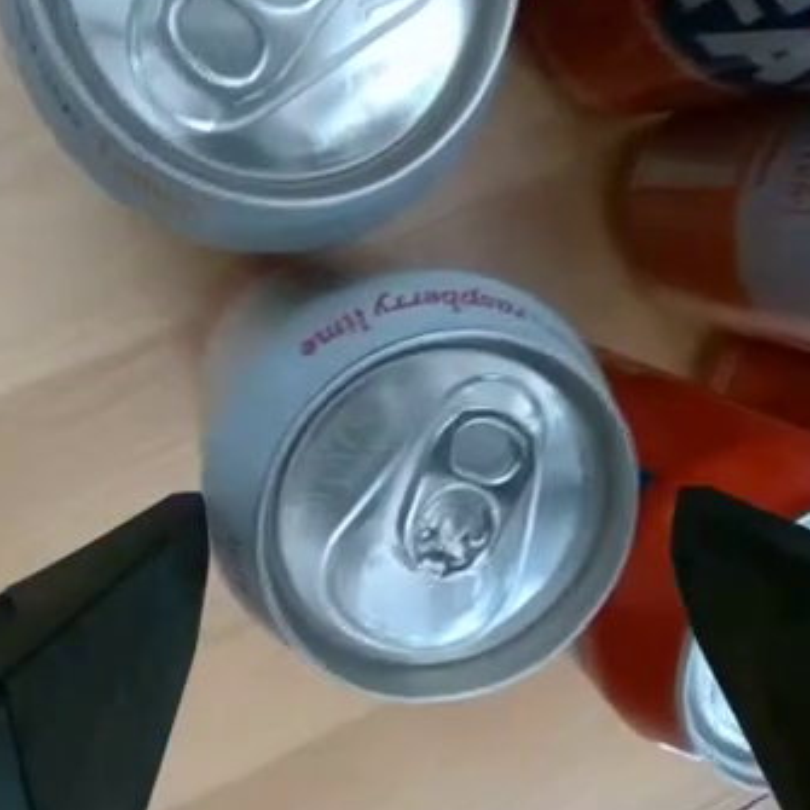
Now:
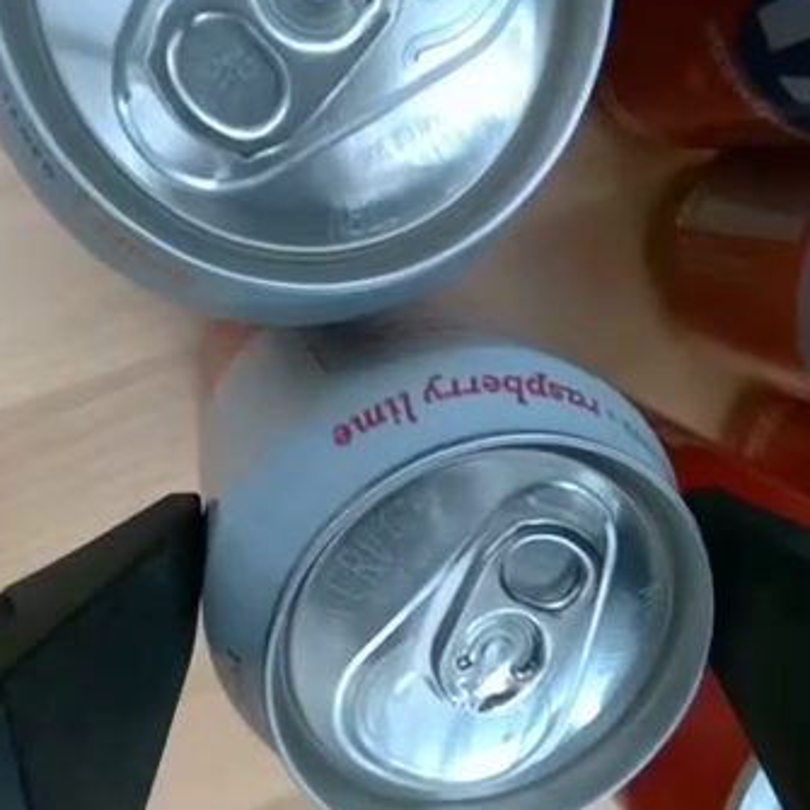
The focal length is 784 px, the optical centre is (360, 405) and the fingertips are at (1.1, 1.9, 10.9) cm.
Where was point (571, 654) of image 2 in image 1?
[518, 523]
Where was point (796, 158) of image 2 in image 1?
[726, 114]
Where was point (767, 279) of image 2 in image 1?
[707, 223]
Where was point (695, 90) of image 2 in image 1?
[630, 56]
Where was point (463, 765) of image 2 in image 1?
[435, 629]
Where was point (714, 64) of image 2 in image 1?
[643, 29]
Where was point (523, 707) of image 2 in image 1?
[479, 572]
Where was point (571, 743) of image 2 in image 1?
[527, 607]
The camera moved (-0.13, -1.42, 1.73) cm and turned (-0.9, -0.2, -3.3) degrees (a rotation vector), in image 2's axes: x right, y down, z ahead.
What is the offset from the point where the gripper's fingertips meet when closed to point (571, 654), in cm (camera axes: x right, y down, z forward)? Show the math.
Match in image 1: (518, 523)
Lens distortion: small
Corrected for the turn = (518, 523) rotated by (0.9, 0.2, 3.3) degrees = (514, 519)
Shift in y = 519 - 654 = -135 px
Pixels from centre = 519 - 405 = 114 px
Depth = (focal length * move down - pixels from centre * move ahead) / shift = (784 * (-1.42) - 114 * 1.73) / (-135) = (-1113.28 - 197.22) / (-135) = -1310.5 / (-135) = 9.7 cm
Right of the camera = (x - centre x) * depth / focal length = (571 - 360) * 9.7 / 784 = 2.6 cm
Down from the camera = (y - centre y) * depth / focal length = (654 - 405) * 9.7 / 784 = 3.1 cm
From the fingertips = (right, down, depth) - fingertips = (2.6, 3.1, 9.7) - (1.1, 1.9, 10.9) = (1.5, 1.2, -1.2) cm
Between the fingers? yes
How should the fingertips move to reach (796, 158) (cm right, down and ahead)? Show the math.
Match in image 1: (726, 114)
Lens distortion: small
Corrected for the turn = (726, 114) rotated by (0.9, 0.2, 3.3) degrees = (748, 121)
Shift in x = 748 - 796 = -48 px
Pixels from centre = 748 - 360 = 388 px
Depth = (focal length * move right - pixels from centre * move ahead) / shift = (784 * (-0.13) - 388 * 1.73) / (-48) = (-101.92 - 671.24) / (-48) = -773.16 / (-48) = 16.1 cm
Right of the camera = (x - centre x) * depth / focal length = (796 - 360) * 16.1 / 784 = 9.0 cm
Down from the camera = (y - centre y) * depth / focal length = (158 - 405) * 16.1 / 784 = -5.1 cm
From the fingertips = (right, down, depth) - fingertips = (9.0, -5.1, 16.1) - (1.1, 1.9, 10.9) = (7.9, -7.0, 5.2) cm
Between the fingers? no
